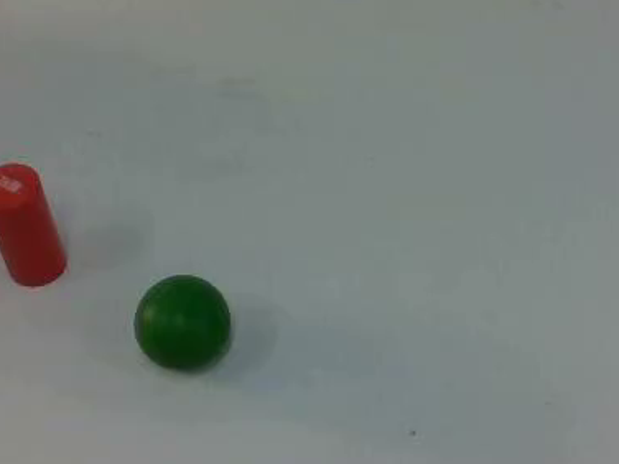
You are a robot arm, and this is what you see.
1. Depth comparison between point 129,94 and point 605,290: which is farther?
I think point 129,94.
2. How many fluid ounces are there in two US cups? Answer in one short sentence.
Two US cups hold 16 US fluid ounces.
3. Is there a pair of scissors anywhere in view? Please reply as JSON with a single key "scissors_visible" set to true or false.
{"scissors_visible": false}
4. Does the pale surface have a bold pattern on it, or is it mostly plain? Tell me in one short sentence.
The pale surface is mostly plain, with only a few faint smudges and a small dark speck.
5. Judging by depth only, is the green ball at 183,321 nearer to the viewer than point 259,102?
yes
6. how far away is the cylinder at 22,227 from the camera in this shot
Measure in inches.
Maybe 18.7 in.
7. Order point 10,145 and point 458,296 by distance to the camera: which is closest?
Looks like point 458,296.
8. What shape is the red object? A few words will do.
A cylinder
